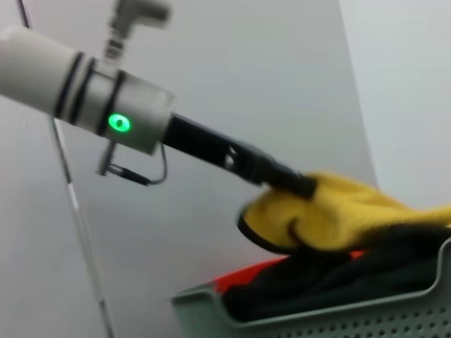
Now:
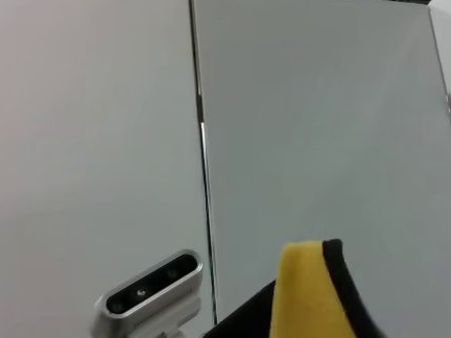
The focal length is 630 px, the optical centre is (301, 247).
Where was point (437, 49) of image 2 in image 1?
out of view
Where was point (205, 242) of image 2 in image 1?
out of view
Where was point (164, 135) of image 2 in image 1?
out of view
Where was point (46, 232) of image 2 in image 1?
out of view
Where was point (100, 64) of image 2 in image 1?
out of view
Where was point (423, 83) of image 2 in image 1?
out of view
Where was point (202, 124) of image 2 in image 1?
out of view
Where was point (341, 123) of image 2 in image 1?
out of view
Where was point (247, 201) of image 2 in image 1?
out of view
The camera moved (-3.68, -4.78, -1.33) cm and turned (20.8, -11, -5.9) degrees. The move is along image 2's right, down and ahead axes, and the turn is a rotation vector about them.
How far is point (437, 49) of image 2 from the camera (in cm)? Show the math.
In image 1: out of view, so can't triangulate
Depth by eye ≈ 105.2 cm
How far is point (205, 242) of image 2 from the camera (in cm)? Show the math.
In image 1: out of view, so can't triangulate
Depth by eye ≈ 84.9 cm
